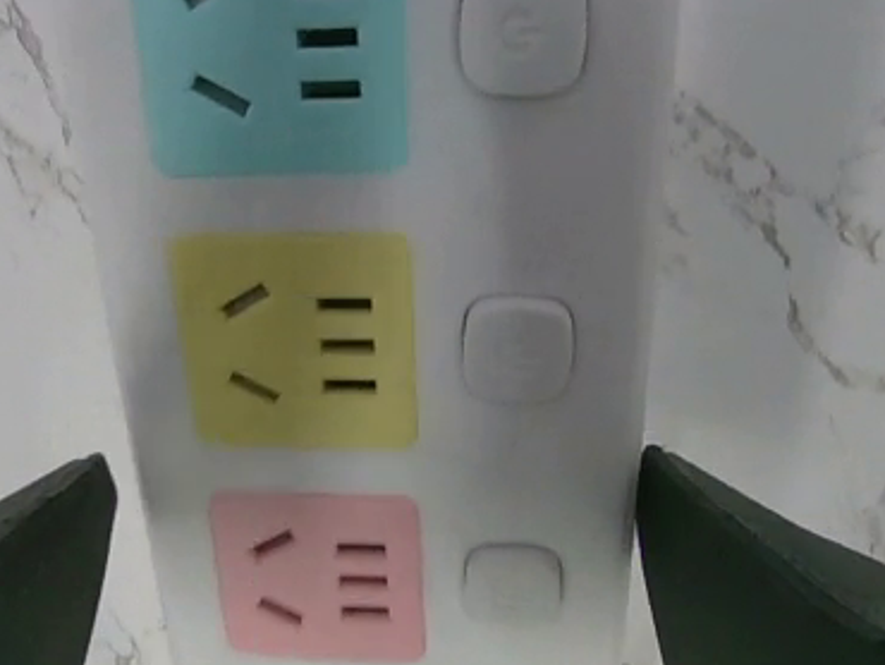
Prompt: If a gradient fades the image to black at its top edge, which of the white power strip or the yellow outlet would be dimmed more?
Response: The white power strip

Prompt: Imagine wiping the image blank with a sideways stroke beginning at the right border. Does the yellow outlet vanish ahead of the centre point?
Response: No

Prompt: For someone looking through this camera's viewfinder, is the yellow outlet on their left or right?
Response: Left

Prompt: If y counts upward from the bottom of the image, does min(y of the white power strip, y of the yellow outlet) equal the y of the white power strip?
Response: No

